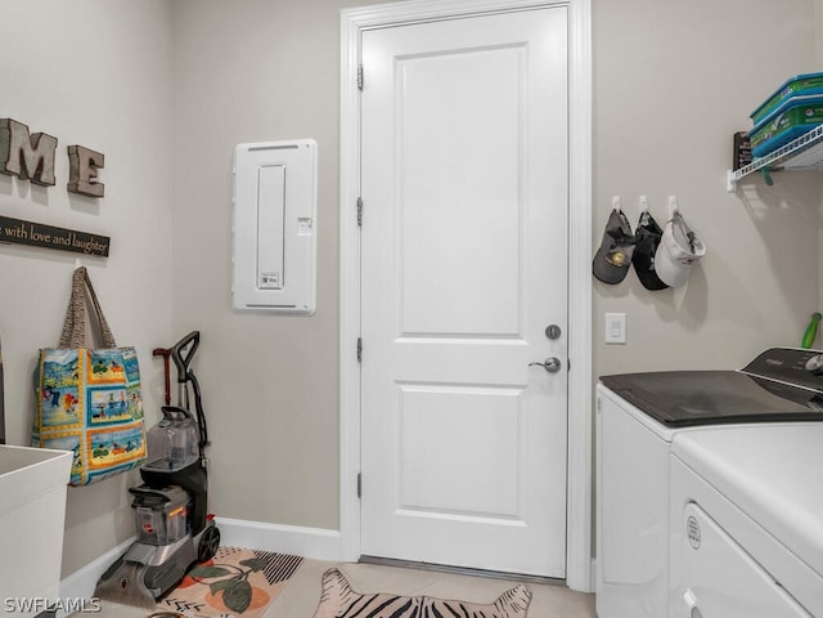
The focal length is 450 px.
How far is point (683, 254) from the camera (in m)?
1.74
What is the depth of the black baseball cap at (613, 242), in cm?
182.3
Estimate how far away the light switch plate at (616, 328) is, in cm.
186.4
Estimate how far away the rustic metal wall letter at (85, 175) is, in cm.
176.7
